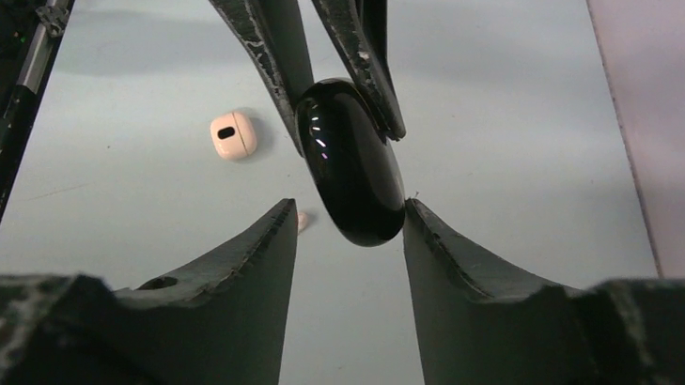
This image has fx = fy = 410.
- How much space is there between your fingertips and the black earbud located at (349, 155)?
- 40 mm.
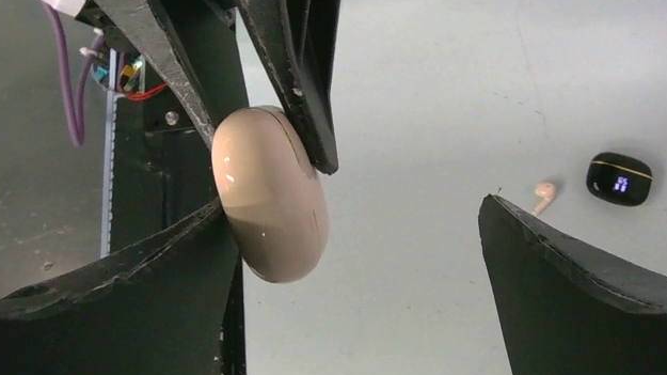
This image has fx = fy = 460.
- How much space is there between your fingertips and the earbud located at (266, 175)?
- 37 mm.
